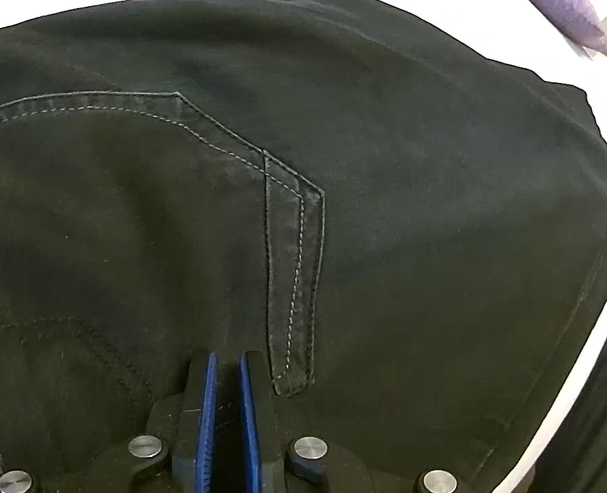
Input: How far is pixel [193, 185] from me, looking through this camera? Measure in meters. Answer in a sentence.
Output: Relative to the camera, pixel [193, 185] sits at a depth of 0.135m.
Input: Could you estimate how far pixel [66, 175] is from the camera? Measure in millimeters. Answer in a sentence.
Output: From the viewpoint of this photo, pixel [66, 175] is 115mm away.
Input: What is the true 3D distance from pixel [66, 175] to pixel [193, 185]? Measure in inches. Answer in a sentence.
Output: The segment joining pixel [66, 175] and pixel [193, 185] has a length of 1.7in.
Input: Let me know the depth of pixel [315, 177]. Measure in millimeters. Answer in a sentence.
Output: The distance between the lens and pixel [315, 177] is 158mm.
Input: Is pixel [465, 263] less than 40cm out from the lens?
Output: yes
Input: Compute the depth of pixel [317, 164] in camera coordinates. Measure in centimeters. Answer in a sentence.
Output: The distance between the lens and pixel [317, 164] is 16.1cm.
